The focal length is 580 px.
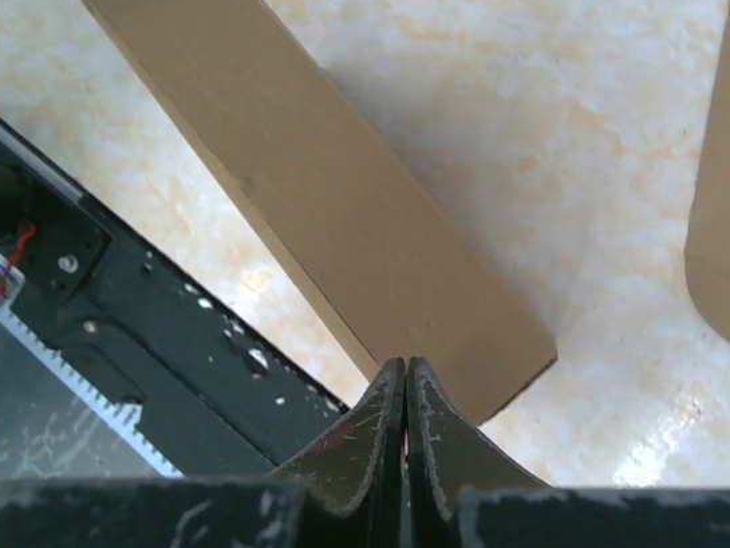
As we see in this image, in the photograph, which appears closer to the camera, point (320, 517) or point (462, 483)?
point (320, 517)

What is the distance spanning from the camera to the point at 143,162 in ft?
1.583

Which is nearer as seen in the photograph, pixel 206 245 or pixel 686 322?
pixel 686 322

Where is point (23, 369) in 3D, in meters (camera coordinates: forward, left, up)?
(0.497, 0.277, -0.078)

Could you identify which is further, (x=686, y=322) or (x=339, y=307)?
(x=686, y=322)

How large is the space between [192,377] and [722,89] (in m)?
0.419

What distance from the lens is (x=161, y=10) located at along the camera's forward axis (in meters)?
0.234

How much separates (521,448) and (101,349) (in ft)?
1.082

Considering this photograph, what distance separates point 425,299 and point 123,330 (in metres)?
0.347

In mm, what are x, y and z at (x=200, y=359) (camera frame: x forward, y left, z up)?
(450, 123, -65)

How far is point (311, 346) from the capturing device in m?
0.425

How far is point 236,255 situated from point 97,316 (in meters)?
0.127

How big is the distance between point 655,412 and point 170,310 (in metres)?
0.356

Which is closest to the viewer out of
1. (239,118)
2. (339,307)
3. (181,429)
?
(339,307)

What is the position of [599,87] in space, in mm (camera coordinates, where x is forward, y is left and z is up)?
(373, -156, 124)

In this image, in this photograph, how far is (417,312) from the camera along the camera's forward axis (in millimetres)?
192

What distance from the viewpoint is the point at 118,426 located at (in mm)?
465

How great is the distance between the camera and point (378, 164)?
0.697 feet

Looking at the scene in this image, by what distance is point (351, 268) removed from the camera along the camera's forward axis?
19.6 cm

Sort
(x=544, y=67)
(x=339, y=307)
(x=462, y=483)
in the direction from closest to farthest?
(x=462, y=483) → (x=339, y=307) → (x=544, y=67)

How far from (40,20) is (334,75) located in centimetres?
27.9

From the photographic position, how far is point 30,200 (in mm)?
497

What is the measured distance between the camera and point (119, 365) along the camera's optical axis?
467 millimetres
